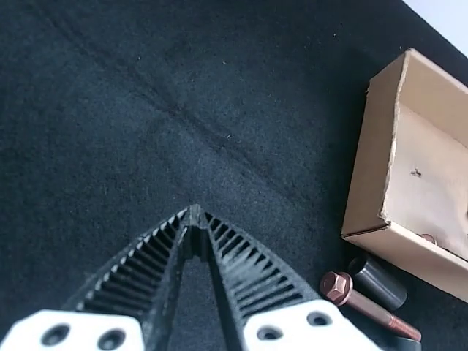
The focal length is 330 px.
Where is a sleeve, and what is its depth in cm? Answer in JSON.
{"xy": [376, 281], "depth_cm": 19.5}
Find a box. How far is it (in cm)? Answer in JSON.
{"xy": [369, 168], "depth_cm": 22.1}
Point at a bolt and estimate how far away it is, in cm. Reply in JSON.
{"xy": [365, 303], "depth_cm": 18.8}
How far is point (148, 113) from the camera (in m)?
0.195
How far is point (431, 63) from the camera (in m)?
0.256
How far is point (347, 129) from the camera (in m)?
0.255
